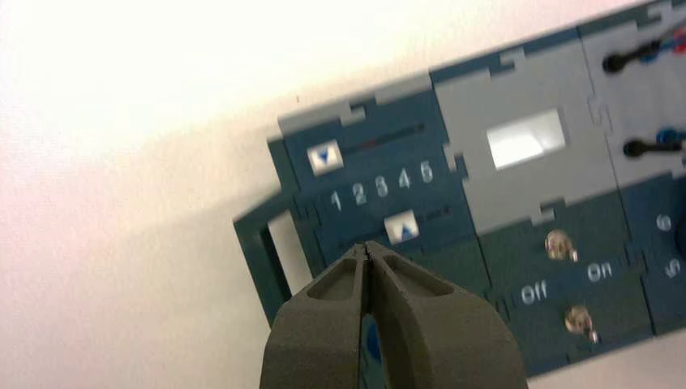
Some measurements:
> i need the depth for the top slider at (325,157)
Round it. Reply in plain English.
The picture puts the top slider at (325,157) at a depth of 0.22 m.
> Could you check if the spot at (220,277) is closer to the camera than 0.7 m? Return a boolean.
true
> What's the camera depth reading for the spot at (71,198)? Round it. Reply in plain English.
From the viewpoint of this photo, the spot at (71,198) is 0.30 m away.
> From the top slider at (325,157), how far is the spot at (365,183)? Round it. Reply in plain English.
The spot at (365,183) lies at a distance from the top slider at (325,157) of about 0.03 m.
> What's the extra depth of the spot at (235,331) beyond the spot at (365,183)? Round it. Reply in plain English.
The spot at (235,331) is more remote from the camera than the spot at (365,183) by 0.09 m.
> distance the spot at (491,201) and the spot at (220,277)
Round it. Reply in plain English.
Between the spot at (491,201) and the spot at (220,277), the distance is 0.23 m.
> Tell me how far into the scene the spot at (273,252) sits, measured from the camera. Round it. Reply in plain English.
From the viewpoint of this photo, the spot at (273,252) is 0.23 m away.
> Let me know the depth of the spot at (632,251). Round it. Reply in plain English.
The camera's distance to the spot at (632,251) comes out to 0.24 m.
